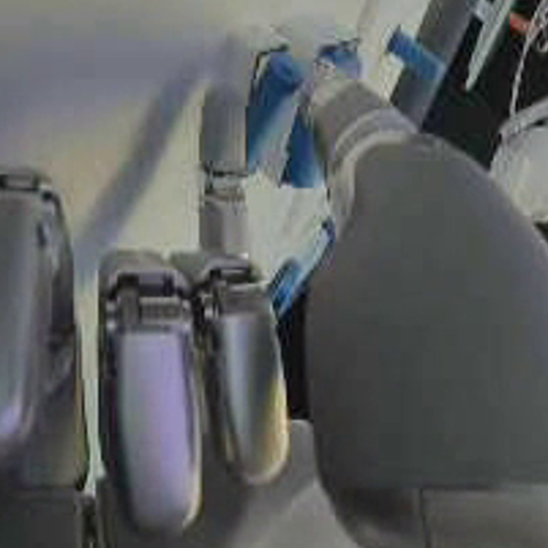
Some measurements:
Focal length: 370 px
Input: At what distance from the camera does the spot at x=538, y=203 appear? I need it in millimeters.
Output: approximately 375 mm
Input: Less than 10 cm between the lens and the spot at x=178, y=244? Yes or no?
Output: no
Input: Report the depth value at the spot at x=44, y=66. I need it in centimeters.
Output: approximately 7.6 cm
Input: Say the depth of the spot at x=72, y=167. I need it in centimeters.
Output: approximately 10.1 cm
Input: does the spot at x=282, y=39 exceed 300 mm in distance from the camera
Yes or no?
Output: no
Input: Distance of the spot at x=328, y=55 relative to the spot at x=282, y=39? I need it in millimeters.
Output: approximately 23 mm
